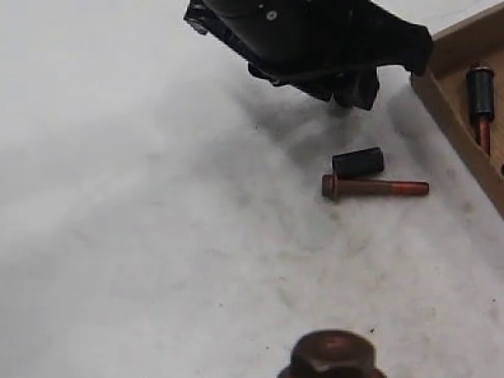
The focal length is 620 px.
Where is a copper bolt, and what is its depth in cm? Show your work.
Pixel: (336, 187)
Endpoints: (322, 187), (429, 187)
Apparent size = 429 - 322 = 107 px
Real size ≈ 7.3 cm
Distance = focal length × real size / apparent size = 620 × 7.3 / 107 = 42.3 cm
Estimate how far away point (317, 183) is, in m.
0.434
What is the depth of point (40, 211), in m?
0.424
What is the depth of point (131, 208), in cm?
42.6
